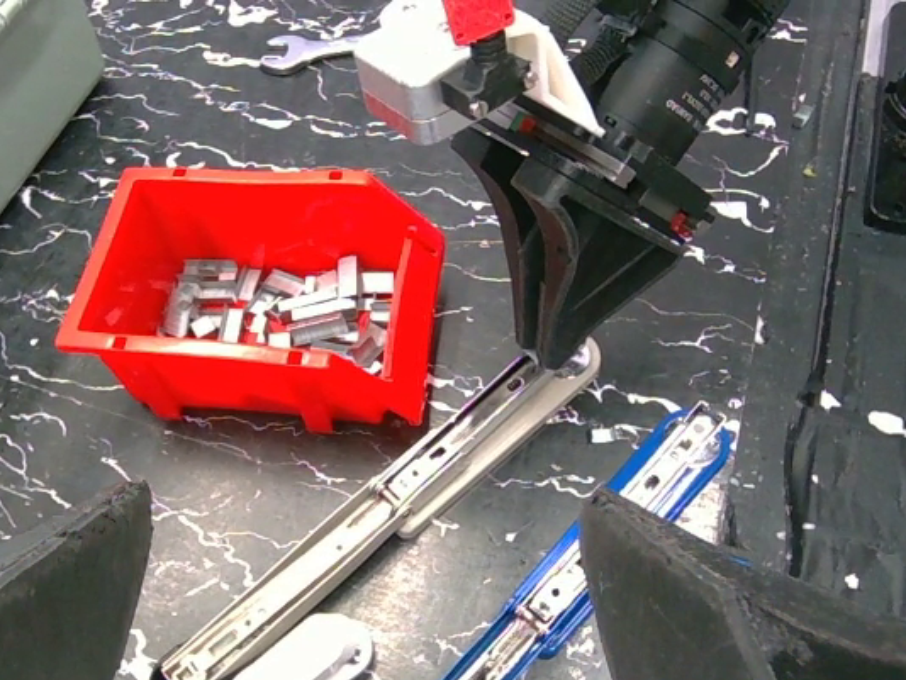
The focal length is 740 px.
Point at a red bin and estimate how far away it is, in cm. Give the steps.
Position in the image: (284, 221)
Endpoints: (82, 278), (435, 310)
Apparent span = √((435 - 82)² + (310 - 278)²) = 354 px
Real span ≈ 18.7 cm
Distance from the camera = focal length · real span / apparent span = 740 · 18.7 / 354 = 39.1 cm
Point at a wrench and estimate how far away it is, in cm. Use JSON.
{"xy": [304, 51], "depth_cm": 55.4}
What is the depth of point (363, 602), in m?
0.364
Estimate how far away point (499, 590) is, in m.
0.359
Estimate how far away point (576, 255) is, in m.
0.286
